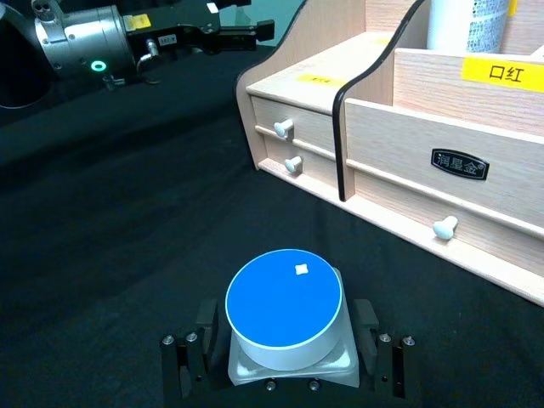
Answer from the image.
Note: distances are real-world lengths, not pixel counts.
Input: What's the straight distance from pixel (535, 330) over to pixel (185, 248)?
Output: 23.1 centimeters
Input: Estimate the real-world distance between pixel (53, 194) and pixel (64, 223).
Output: 7.8 centimeters
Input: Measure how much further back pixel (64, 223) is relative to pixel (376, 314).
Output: 14.4 centimeters
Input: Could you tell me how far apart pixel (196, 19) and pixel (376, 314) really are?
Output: 32.1 centimeters
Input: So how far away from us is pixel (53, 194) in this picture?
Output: 39.4 centimeters
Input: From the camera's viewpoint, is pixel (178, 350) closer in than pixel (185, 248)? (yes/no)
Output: Yes
